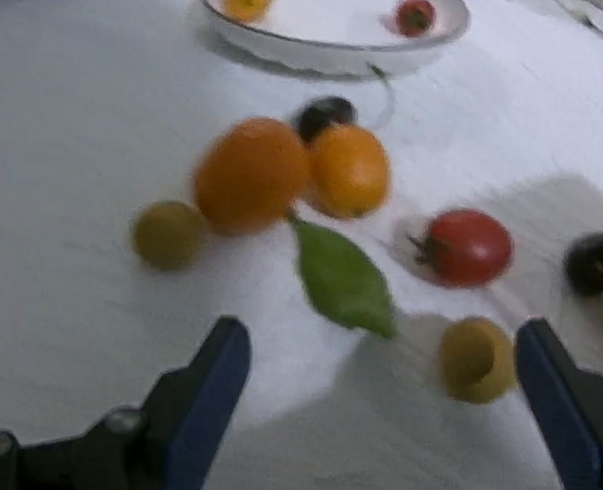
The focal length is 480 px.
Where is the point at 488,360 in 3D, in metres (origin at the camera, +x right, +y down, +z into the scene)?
(0.054, 0.035, 0.130)

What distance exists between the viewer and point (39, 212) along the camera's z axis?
0.565 feet

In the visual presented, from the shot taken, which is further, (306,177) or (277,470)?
(306,177)

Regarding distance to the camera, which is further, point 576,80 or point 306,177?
point 576,80

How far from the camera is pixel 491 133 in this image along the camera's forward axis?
231mm

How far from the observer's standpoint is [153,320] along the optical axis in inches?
5.91

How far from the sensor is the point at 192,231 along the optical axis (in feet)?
0.515

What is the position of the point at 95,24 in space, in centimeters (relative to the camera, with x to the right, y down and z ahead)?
(-14.3, -14.1, 27.2)

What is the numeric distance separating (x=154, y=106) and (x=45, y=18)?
156 mm

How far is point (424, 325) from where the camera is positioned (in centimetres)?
15.7

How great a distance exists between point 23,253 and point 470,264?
164mm

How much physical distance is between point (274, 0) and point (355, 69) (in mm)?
112

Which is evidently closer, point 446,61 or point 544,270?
point 544,270

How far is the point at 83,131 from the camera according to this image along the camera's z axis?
0.204m

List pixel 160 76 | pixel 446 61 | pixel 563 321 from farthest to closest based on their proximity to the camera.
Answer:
pixel 446 61 → pixel 160 76 → pixel 563 321

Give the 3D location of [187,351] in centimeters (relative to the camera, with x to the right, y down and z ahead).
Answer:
(-3.6, 3.4, 14.5)

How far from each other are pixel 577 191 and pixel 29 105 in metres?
0.288

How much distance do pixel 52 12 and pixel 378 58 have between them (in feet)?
0.795

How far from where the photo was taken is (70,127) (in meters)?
0.205

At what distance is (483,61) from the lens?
282mm

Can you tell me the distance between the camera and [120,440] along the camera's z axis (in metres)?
0.075

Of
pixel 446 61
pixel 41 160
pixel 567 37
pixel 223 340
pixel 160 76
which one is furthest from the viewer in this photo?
pixel 567 37

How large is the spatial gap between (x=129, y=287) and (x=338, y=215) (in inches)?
3.21
